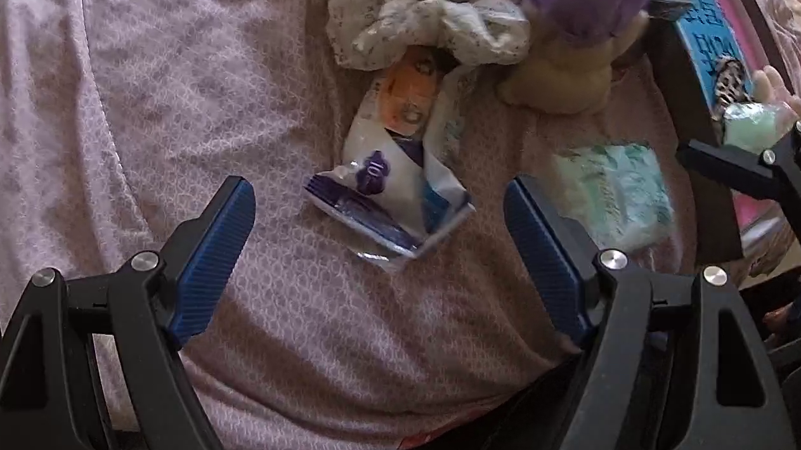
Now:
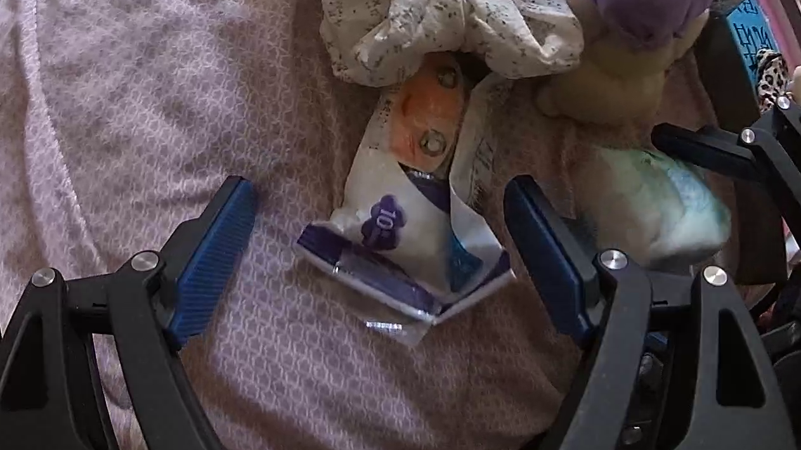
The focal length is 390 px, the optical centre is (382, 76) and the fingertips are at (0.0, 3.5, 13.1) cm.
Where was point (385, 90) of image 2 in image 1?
[376, 74]
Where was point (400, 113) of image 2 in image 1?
[387, 93]
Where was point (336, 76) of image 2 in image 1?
[338, 64]
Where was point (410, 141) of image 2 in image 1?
[394, 113]
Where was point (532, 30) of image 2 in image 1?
[489, 30]
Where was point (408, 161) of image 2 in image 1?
[392, 128]
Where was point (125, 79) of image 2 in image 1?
[167, 62]
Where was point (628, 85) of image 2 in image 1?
[576, 78]
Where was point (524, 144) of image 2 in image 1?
[489, 126]
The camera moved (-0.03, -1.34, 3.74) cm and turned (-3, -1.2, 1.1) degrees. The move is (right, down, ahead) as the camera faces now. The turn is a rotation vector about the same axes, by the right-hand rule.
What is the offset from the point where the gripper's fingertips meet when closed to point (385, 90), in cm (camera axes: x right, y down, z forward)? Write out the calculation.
In image 1: (376, 74)
Lens distortion: small
Without the rotation = (376, 74) rotated by (3, 1.2, -1.1) degrees = (384, 54)
Parallax in y = 54 − 90 = -36 px
Pixels from centre = 54 − 76 = -22 px
Depth = (focal length × move down − pixels from centre × move ahead) ÷ parallax = (390 × (-1.34) − (-22) × 3.74) ÷ (-36) = (-522.6 − (-82.28)) ÷ (-36) = -440.32 ÷ (-36) = 12.2 cm
Right of the camera = (x − centre x) × depth ÷ focal length = (385 − 382) × 12.2 ÷ 390 = 0.1 cm
Down from the camera = (y − centre y) × depth ÷ focal length = (90 − 76) × 12.2 ÷ 390 = 0.4 cm
From the fingertips = (right, down, depth) − fingertips = (0.1, 0.4, 12.2) − (0.0, 3.5, 13.1) = (0.1, -3.1, -0.9) cm
Between the fingers? no
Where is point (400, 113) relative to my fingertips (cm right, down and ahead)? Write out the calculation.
In image 1: (387, 93)
Lens distortion: small
Without the rotation = (387, 93) rotated by (3, 1.2, -1.1) degrees = (395, 72)
Parallax in y = 72 − 113 = -41 px
Pixels from centre = 72 − 76 = -4 px
Depth = (focal length × move down − pixels from centre × move ahead) ÷ parallax = (390 × (-1.34) − (-4) × 3.74) ÷ (-41) = (-522.6 − (-14.96)) ÷ (-41) = -507.64 ÷ (-41) = 12.4 cm
Right of the camera = (x − centre x) × depth ÷ focal length = (400 − 382) × 12.4 ÷ 390 = 0.6 cm
Down from the camera = (y − centre y) × depth ÷ focal length = (113 − 76) × 12.4 ÷ 390 = 1.2 cm
From the fingertips = (right, down, depth) − fingertips = (0.6, 1.2, 12.4) − (0.0, 3.5, 13.1) = (0.6, -2.3, -0.7) cm
Between the fingers? no
